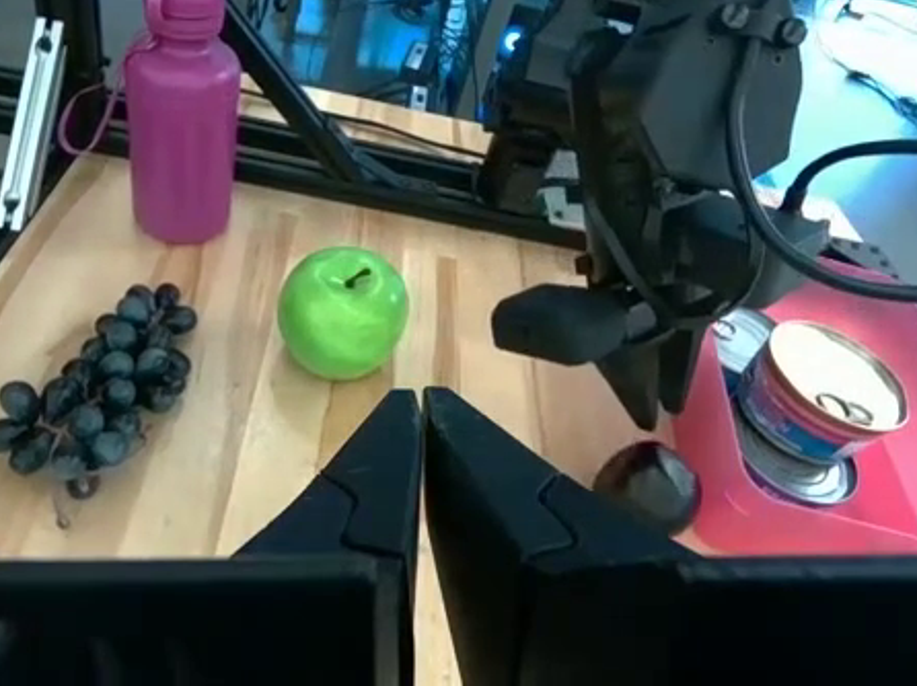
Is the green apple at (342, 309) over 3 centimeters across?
Yep
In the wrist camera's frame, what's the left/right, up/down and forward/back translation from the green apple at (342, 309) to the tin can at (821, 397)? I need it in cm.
right by 28.2, down by 5.2, forward by 0.3
